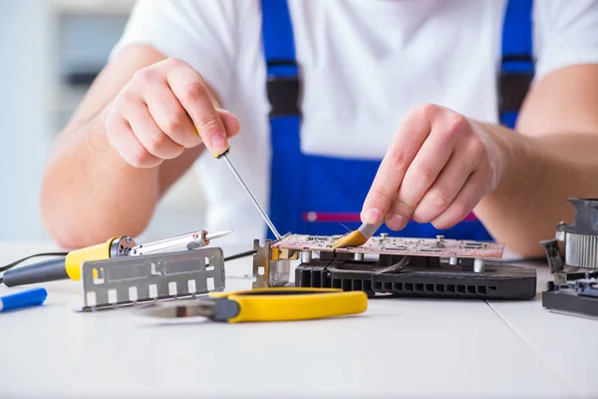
### Ignore everything else; how wide is the overall buckle at x=283, y=90 in centimeters? Just the number.
3.7

### How long is the pliers at x=263, y=305 in centimeters? Just the number.
14.9

### How long is the overall buckle at x=283, y=90 in reality in centimeters? Just the number.
6.4

### What would the electronic component at x=395, y=266 measure tip to tip in centimeters? Just the number.
20.5

### Work out which of the silver metal clip at x=151, y=278 and the screwdriver at x=248, y=193 is closer to the camera.
silver metal clip

### What is the length of the black plastic cover at x=421, y=279 at its widest or tallest, whichever is longer in centimeters? Just the number.
17.3

### Any idea how far the black plastic cover at x=421, y=279 is from the screwdriver at x=248, y=193 in centimeters? Just the number.
16.3

